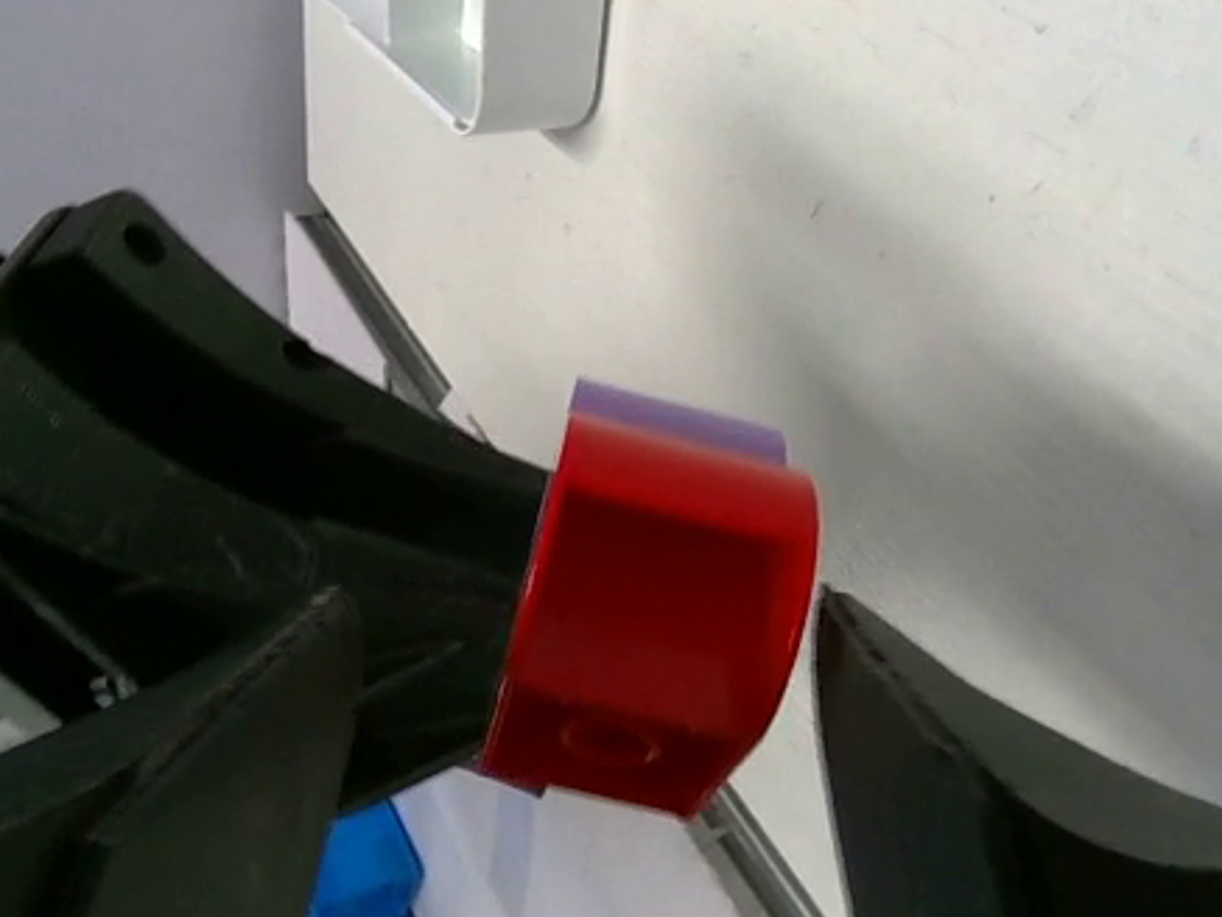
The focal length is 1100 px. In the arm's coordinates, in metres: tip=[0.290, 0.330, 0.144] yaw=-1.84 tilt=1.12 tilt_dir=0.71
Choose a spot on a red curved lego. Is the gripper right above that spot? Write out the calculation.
Red curved lego: at (666, 599)
Spot straight below the gripper: (1178, 464)
Gap right in the image ≈ 0.016 m (measured in the arm's xy plane; from this camera angle, the point appears left of the landing spot)
Gap up in the image ≈ 0.009 m (measured in the arm's xy plane; from this camera angle, the point appears below the landing spot)
Image right, in the arm's axes = (cos(yaw), sin(yaw)) = (cos(-1.84), sin(-1.84)) = (-0.266, -0.964)
Image up, in the arm's axes = (-sin(yaw), cos(yaw)) = (0.964, -0.266)
Move = gap right * image right + gap up * image up = 0.016 * (-0.266, -0.964) + 0.009 * (0.964, -0.266) = (0.004, -0.018) m
Target = tip + move = (0.290, 0.330) + (0.004, -0.018) = (0.294, 0.312) m
Distance to move = sqrt(0.004^2 + (-0.018)^2) = 0.018 m
Lined up (within 0.02 m)? 0.018 < 0.02, so yes
